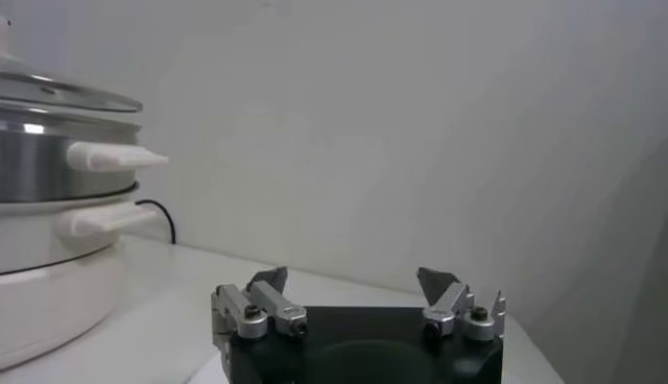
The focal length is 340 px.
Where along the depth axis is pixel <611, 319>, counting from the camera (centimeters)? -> Roughly 53.5 cm
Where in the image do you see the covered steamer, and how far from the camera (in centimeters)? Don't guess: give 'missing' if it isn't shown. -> <52, 171>, 26.5 cm
